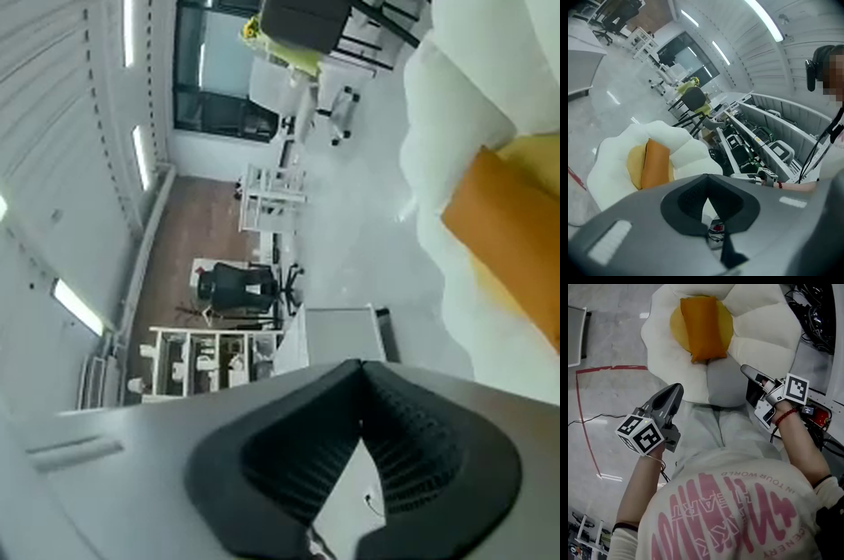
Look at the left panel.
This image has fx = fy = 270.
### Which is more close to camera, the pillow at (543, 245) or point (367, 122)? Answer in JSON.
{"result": "pillow at (543, 245)"}

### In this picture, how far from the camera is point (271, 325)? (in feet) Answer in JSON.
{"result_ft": 15.2}

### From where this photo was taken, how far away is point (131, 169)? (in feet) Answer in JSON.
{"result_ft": 13.9}

